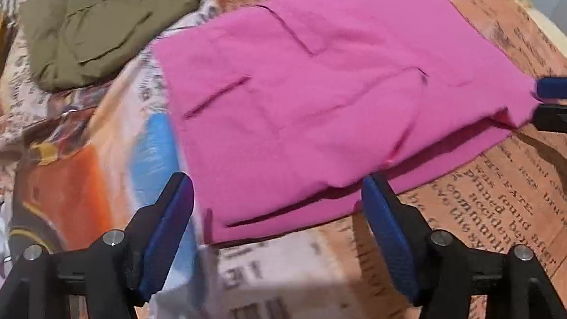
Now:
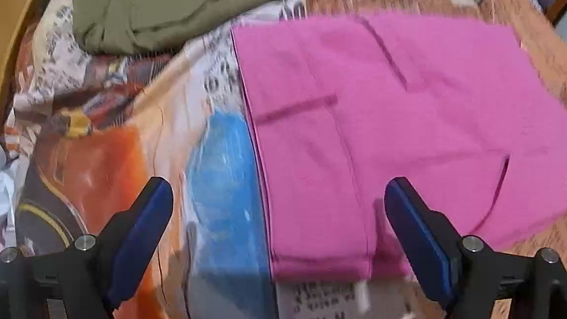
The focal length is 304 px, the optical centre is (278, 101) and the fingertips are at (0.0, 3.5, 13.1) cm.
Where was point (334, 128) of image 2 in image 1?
[251, 103]
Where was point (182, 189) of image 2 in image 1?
[126, 183]
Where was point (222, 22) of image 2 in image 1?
[150, 40]
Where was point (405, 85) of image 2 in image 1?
[308, 51]
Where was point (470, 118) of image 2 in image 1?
[379, 64]
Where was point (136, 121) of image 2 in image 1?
[94, 140]
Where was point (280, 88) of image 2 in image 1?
[199, 83]
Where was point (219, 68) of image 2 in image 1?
[152, 79]
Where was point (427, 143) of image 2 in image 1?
[337, 93]
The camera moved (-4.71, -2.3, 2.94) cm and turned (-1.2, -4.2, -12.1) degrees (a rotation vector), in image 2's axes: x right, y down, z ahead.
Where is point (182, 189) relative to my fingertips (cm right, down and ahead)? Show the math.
In image 1: (126, 183)
Lens distortion: significant, but it mostly cancels in the depth
Without the rotation = (126, 183) rotated by (1.2, 4.2, 12.1) degrees = (141, 144)
Shift in y = 144 - 189 = -45 px
Pixels from centre = 144 - 101 = 43 px
Depth = (focal length * move down - pixels from centre * move ahead) / shift = (304 * (-2.3) - 43 * 2.94) / (-45) = (-699.2 - 126.42) / (-45) = -825.62 / (-45) = 18.3 cm
Right of the camera: about -6.2 cm
Down from the camera: about 5.7 cm
From the fingertips = (right, down, depth) - fingertips = (-6.2, 5.7, 18.3) - (0.0, 3.5, 13.1) = (-6.2, 2.2, 5.2) cm
If I closed now, would that point be between the fingertips? no
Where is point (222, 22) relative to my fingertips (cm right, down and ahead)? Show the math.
In image 1: (150, 40)
Lens distortion: too large to triangulate
Estimated depth: about 31.1 cm
Right of the camera: about -6.0 cm
Down from the camera: about -8.3 cm
From the fingertips = (right, down, depth) - fingertips = (-6.0, -8.3, 31.1) - (0.0, 3.5, 13.1) = (-6.0, -11.8, 18.0) cm
If I closed now, would that point be between the fingertips? no
